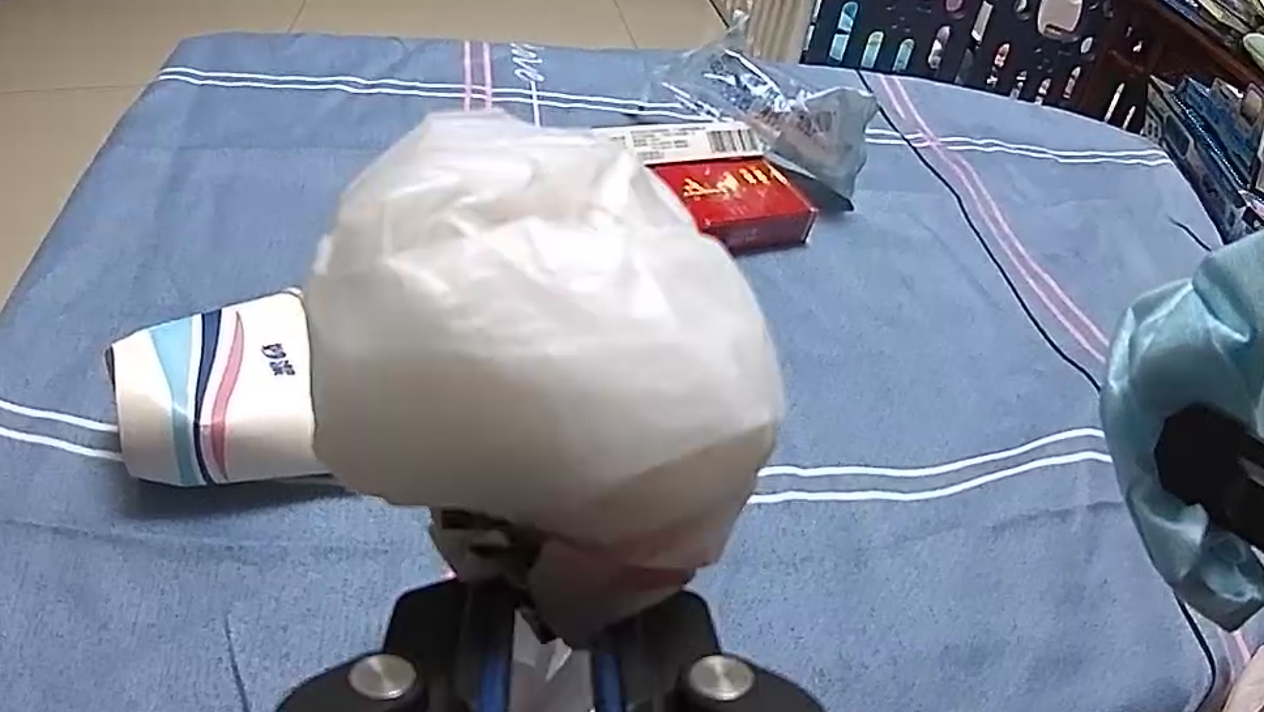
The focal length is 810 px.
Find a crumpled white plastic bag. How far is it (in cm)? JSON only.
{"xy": [543, 354], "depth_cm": 7.2}
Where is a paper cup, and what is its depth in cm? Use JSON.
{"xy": [217, 406], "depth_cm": 25.2}
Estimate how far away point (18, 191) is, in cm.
115.1
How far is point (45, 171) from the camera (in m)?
1.196
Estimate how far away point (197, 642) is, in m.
0.226
